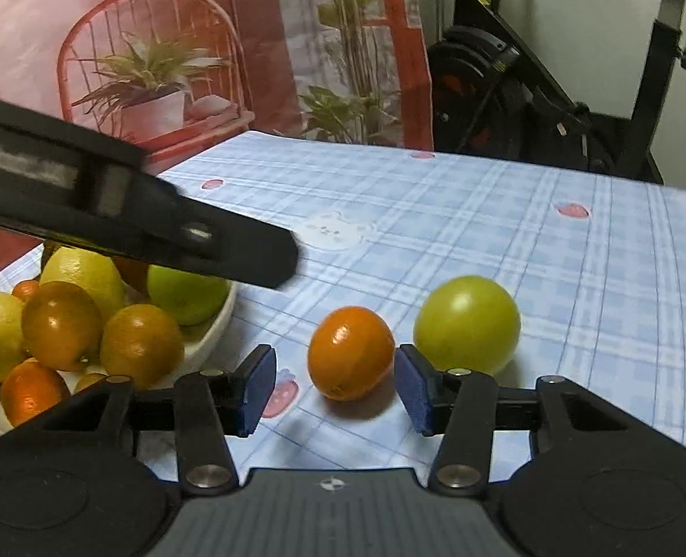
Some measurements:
How do pixel (80, 155) and pixel (499, 27) compare, which is closer to the camera?

Pixel (80, 155)

I'm wondering how far pixel (320, 429) is from pixel (80, 155).

Roughly 14.9 cm

Looking at this photo, is pixel (356, 220) farther from the camera than pixel (370, 158)? Yes or no?

No

how far away is pixel (520, 25) from the camera in this shot

Roughly 111.5 cm

Is pixel (320, 429) nearer than 8 cm to the camera or not? Yes or no?

No

the depth at pixel (133, 94)?

Roughly 75.8 cm

